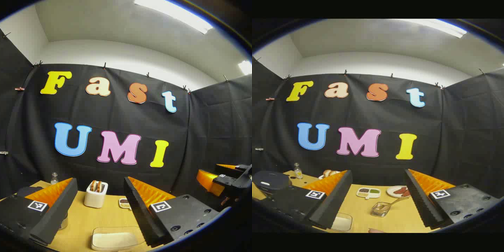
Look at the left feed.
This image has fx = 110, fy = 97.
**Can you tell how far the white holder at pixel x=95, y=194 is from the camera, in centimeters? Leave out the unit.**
54.2

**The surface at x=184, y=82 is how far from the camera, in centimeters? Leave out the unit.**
124.5

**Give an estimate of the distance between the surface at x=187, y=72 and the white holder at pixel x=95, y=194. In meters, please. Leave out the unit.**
1.915

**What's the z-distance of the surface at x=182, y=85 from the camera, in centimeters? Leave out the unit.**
121.7

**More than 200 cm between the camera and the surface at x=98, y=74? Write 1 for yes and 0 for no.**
0

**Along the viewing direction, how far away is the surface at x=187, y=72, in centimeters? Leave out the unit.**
131.1

